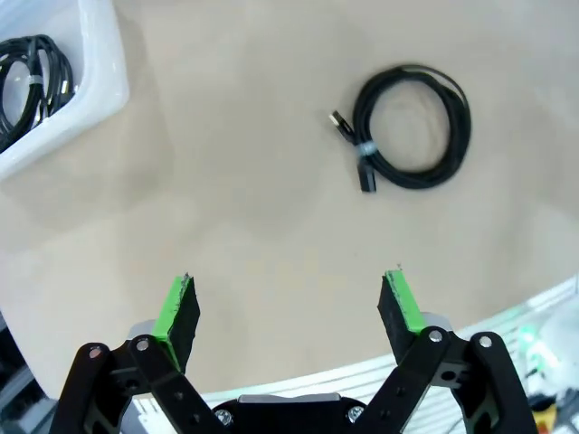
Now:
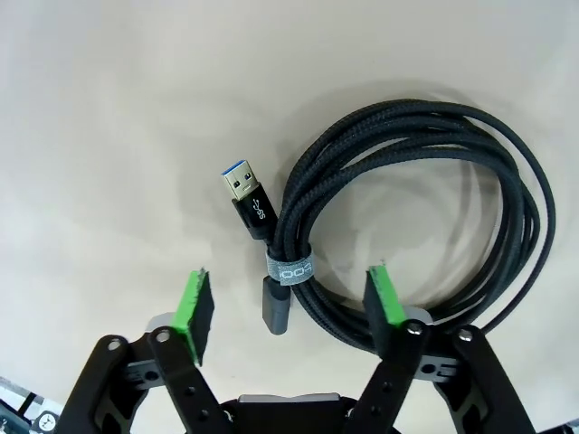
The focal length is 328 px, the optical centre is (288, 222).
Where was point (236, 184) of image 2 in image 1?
[334, 119]
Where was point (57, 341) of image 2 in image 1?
[221, 294]
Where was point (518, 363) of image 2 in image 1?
[512, 195]
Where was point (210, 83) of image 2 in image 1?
[309, 91]
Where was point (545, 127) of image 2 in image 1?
[443, 66]
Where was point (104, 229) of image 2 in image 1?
[268, 175]
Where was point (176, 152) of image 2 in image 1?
[302, 123]
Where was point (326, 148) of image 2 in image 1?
[362, 99]
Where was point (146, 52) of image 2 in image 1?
[277, 85]
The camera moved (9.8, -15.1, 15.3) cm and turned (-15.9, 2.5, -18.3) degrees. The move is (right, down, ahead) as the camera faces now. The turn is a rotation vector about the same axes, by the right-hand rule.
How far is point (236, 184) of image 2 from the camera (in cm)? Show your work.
In image 1: (334, 119)
Lens distortion: small
Without the rotation = (334, 119) rotated by (15.9, -2.5, 18.3) degrees = (374, 31)
Parallax in y = 31 - 184 = -153 px
Pixels from centre = 31 - 222 = -191 px
Depth = (focal length * move down - pixels from centre * move ahead) / parallax = (328 * (-15.1) - (-191) * 15.3) / (-153) = (-4952.8 - (-2922.3)) / (-153) = -2030.5 / (-153) = 13.3 cm
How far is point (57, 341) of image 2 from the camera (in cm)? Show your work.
In image 1: (221, 294)
Lens distortion: too large to triangulate
Depth by eye ≈ 21.9 cm
